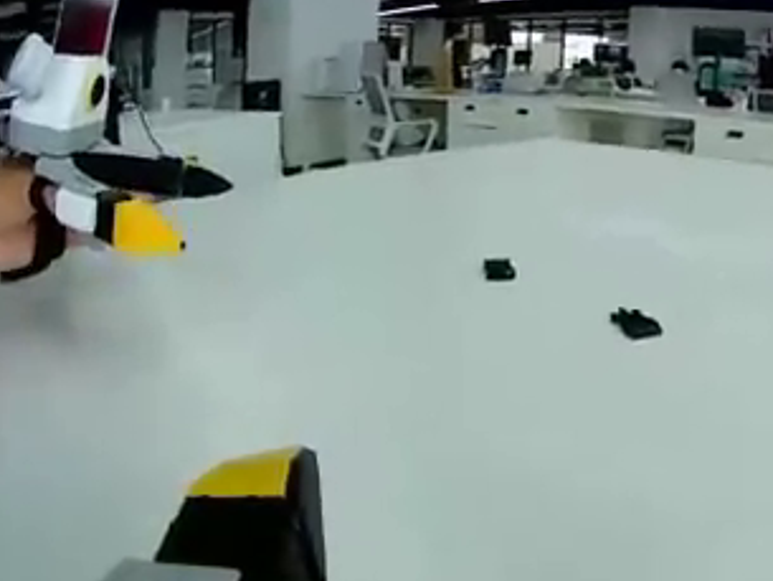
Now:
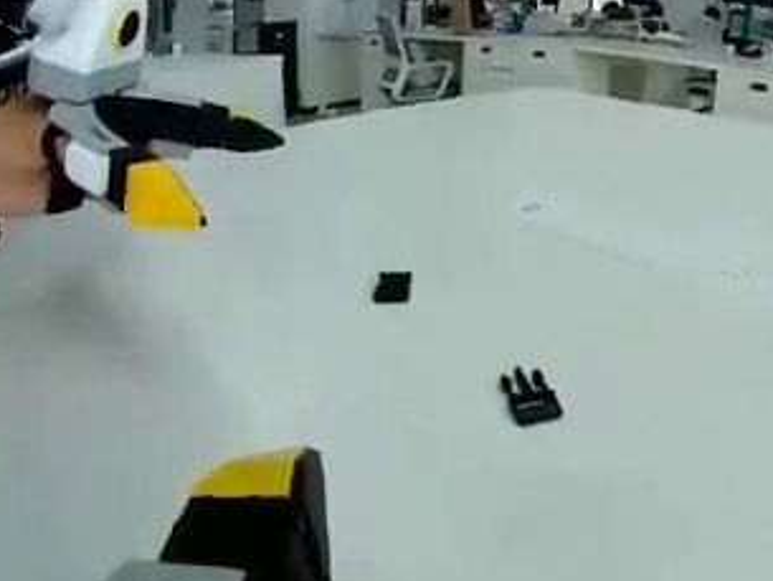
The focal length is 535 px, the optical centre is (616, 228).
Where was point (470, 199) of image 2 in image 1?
[526, 218]
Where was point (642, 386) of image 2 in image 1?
[709, 320]
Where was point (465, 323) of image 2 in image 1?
[564, 292]
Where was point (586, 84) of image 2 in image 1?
[568, 137]
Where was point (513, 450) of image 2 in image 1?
[634, 356]
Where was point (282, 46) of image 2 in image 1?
[267, 105]
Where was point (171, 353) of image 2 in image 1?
[310, 324]
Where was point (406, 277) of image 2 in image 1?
[507, 264]
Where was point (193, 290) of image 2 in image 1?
[308, 282]
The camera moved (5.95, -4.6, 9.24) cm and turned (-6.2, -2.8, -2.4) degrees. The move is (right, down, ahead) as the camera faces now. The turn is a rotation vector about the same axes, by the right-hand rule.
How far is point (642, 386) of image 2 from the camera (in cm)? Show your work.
In image 1: (709, 320)
Lens distortion: small
With the camera's turn undone = (709, 320) rotated by (6.2, 2.8, 2.4) degrees = (732, 266)
Shift in y = 266 − 386 = -120 px
Pixels from centre = 266 − 228 = 38 px
Depth = (focal length × move down − pixels from centre × move ahead) ÷ shift = (535 × (-4.6) − 38 × 9.24) ÷ (-120) = (-2461 − 351.12) ÷ (-120) = -2812.12 ÷ (-120) = 23.4 cm
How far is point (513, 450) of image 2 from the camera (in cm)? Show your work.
In image 1: (634, 356)
Lens distortion: too large to triangulate
Depth ≈ 18.8 cm
